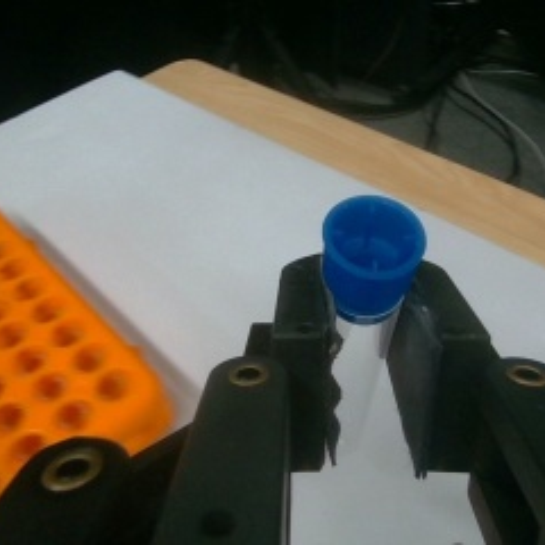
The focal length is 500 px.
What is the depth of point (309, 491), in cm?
24.7
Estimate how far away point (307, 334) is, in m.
0.075
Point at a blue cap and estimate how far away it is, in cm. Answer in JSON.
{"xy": [373, 230], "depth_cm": 8.2}
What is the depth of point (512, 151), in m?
1.503
